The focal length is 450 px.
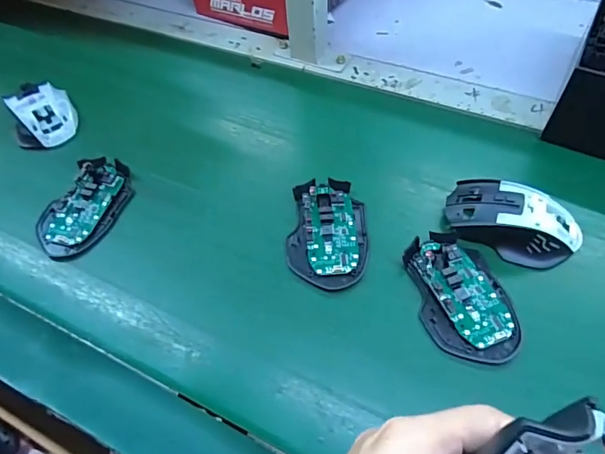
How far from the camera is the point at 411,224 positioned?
420 millimetres

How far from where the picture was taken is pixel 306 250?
40.3cm

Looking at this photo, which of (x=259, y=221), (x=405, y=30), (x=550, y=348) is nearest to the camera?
(x=550, y=348)

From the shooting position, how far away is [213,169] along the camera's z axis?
18.64 inches

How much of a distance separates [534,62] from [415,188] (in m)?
0.263

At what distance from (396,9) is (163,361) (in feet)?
1.862

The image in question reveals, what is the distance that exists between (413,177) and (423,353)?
0.613 ft

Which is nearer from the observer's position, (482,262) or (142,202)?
(482,262)

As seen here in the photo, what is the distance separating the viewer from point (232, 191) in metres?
0.456

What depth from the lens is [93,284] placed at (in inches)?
15.93

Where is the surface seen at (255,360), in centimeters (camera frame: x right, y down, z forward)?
(-3.8, 10.7, 35.9)

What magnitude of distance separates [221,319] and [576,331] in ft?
0.945

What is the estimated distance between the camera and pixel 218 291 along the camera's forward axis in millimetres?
399

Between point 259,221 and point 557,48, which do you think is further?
point 557,48

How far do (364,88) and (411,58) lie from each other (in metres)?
0.087

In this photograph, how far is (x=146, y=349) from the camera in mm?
365

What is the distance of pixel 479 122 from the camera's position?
49.7 cm

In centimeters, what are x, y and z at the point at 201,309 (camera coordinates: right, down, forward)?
(-8.7, 7.2, 38.7)

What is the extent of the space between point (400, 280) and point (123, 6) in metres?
0.612

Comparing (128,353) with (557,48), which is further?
(557,48)

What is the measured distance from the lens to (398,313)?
1.194ft

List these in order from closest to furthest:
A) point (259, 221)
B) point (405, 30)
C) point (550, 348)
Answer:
1. point (550, 348)
2. point (259, 221)
3. point (405, 30)

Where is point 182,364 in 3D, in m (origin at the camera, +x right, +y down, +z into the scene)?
(-0.096, 0.111, 0.357)
